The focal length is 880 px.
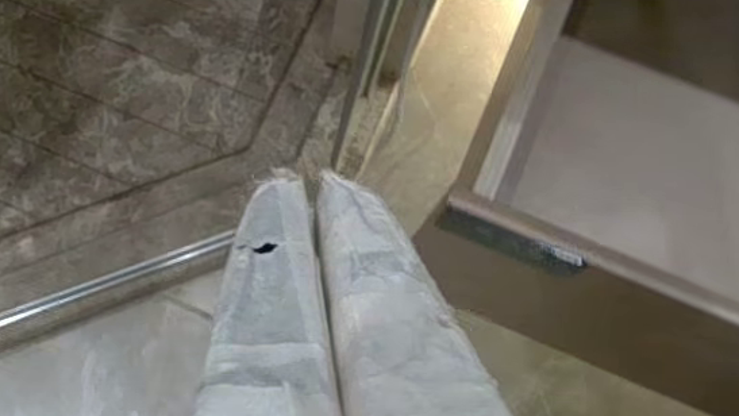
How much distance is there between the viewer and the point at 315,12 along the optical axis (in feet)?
3.423

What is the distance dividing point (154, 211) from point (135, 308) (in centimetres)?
10.9

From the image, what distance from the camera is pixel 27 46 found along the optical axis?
961mm

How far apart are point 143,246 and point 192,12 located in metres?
0.285

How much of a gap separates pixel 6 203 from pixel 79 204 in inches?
3.12

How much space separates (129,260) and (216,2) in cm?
32.5

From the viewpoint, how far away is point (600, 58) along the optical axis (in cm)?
84.5

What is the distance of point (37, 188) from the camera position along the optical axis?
921 millimetres

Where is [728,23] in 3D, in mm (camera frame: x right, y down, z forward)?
(314, -165, 852)

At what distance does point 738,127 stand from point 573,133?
0.146 meters

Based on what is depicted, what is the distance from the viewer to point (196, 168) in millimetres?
967

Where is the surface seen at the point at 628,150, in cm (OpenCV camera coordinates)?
(22.2, -5.0, 82.4)

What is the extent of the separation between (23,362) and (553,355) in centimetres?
58.1

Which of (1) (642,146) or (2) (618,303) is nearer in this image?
(2) (618,303)

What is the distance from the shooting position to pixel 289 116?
100.6cm

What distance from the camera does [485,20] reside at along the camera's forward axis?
3.581 feet

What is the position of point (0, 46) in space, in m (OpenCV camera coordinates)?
(-0.423, -0.186, 0.954)

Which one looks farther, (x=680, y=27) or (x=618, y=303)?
(x=680, y=27)

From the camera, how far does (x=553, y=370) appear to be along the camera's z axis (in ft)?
3.350

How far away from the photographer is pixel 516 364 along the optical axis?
3.301ft

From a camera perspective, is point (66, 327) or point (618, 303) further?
point (66, 327)
